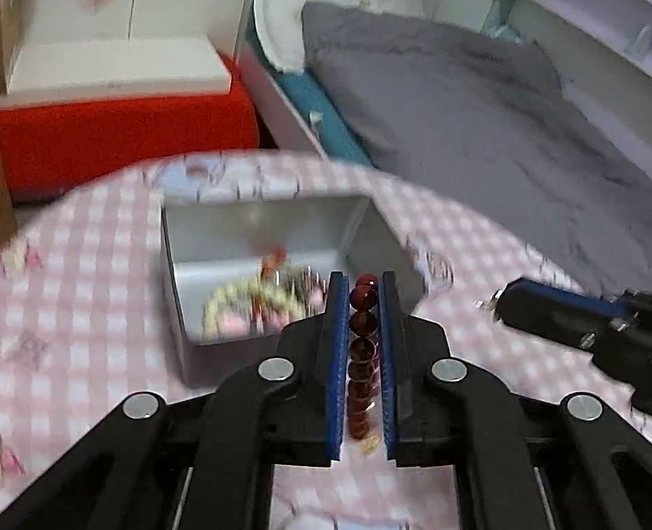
Q: depth from camera for point x=305, y=144
Answer in m.
A: 1.038m
Q: distance camera point x=340, y=205
Answer in m.
A: 0.304m
Q: Camera-to-point x=247, y=304 range? Answer in m.
A: 0.291m
Q: How much distance separates the camera from point x=408, y=215? Answer in m.
A: 0.407m
Q: Measured from the camera, is point x=609, y=86 farther than point x=374, y=320?
A: yep
Q: What's the camera's distance to point x=628, y=246? Answer in m.
A: 0.820m
Q: What distance separates point x=247, y=304 from point x=628, y=246? Answer in m.
A: 0.897m
